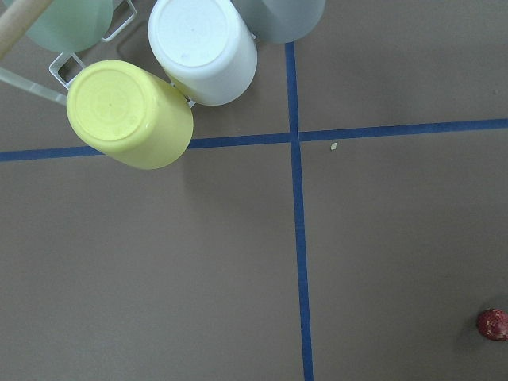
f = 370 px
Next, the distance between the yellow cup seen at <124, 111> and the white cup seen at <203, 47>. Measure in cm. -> 6.3
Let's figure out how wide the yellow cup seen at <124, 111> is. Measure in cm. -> 5.8
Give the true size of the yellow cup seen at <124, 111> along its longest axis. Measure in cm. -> 9.6
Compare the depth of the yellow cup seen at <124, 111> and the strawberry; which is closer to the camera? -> yellow cup
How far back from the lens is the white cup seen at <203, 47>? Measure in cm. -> 22.7
